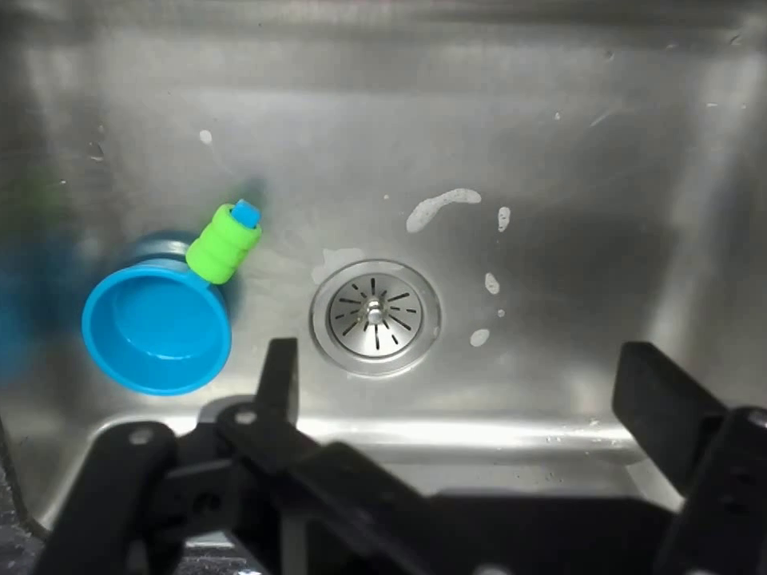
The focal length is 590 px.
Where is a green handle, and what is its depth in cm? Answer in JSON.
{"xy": [224, 247], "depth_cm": 42.9}
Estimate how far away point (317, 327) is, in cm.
51.9
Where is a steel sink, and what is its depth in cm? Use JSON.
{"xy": [545, 152], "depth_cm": 44.7}
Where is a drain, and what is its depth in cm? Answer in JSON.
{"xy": [376, 315], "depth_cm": 51.4}
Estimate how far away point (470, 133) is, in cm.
44.1
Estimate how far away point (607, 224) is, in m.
0.473
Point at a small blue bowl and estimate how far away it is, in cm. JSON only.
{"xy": [157, 331], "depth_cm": 52.2}
